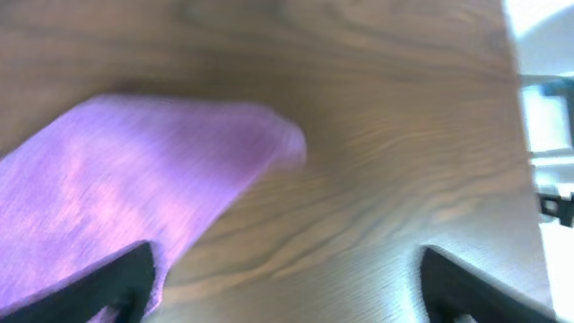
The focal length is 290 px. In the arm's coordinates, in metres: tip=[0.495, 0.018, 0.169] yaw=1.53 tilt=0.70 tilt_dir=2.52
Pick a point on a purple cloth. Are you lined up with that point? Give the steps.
Purple cloth: pixel (128, 175)
Going straight down, the gripper lands at: (200, 224)
Offset right in the picture ~ -0.059 m
Offset up in the picture ~ 0.041 m
Picture right, in the arm's axes = (cos(yaw), sin(yaw)) = (cos(1.53), sin(1.53)) = (0.041, 0.999)
Picture up, in the arm's axes = (-sin(yaw), cos(yaw)) = (-0.999, 0.041)
Move = offset right * picture right + offset up * picture up = -0.059 * (0.041, 0.999) + 0.041 * (-0.999, 0.041) = (-0.043, -0.057) m
Goal = tip + move = (0.495, 0.018) + (-0.043, -0.057) = (0.452, -0.039) m
Distance to move = sqrt((-0.043)**2 + (-0.057)**2) = 0.071 m
Lined up (within 0.02 m)? 0.071 >= 0.02, so no
